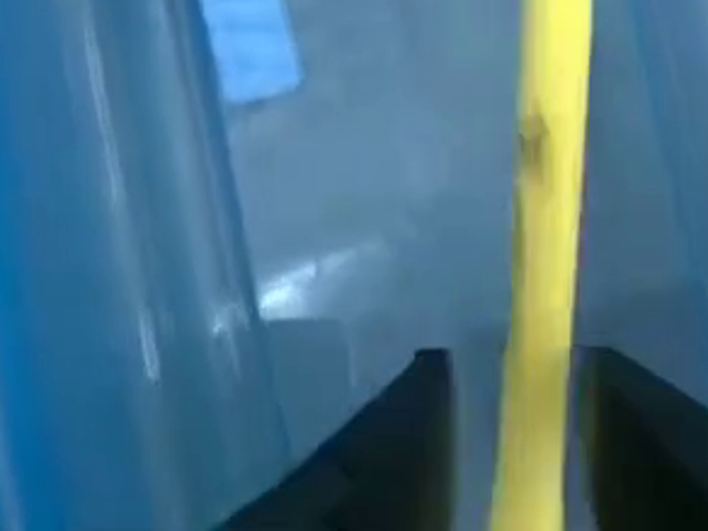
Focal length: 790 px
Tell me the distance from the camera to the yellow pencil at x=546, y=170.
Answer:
10.7cm
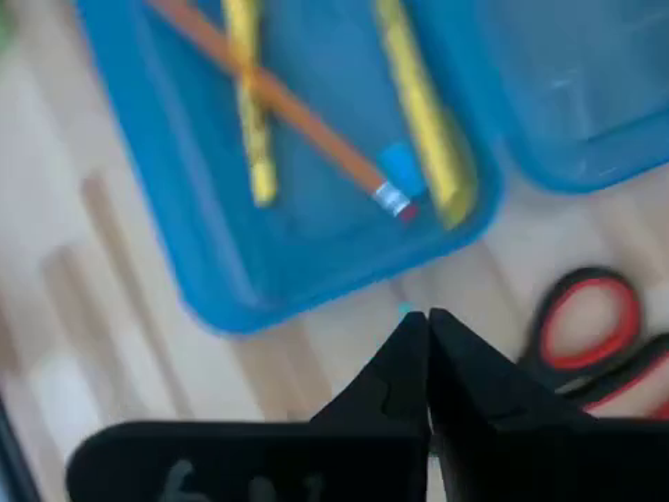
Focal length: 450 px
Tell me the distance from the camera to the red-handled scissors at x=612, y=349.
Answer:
17.3cm
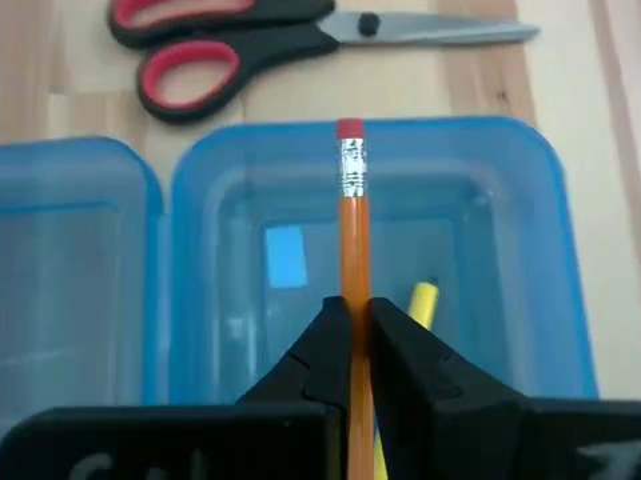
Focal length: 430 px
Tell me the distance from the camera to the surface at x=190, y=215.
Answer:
17.4cm
